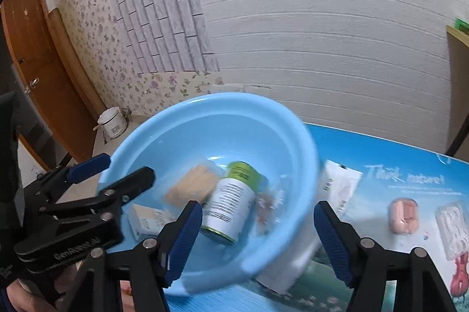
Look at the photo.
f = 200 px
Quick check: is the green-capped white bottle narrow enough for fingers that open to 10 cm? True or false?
true
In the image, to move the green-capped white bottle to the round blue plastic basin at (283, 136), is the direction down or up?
up
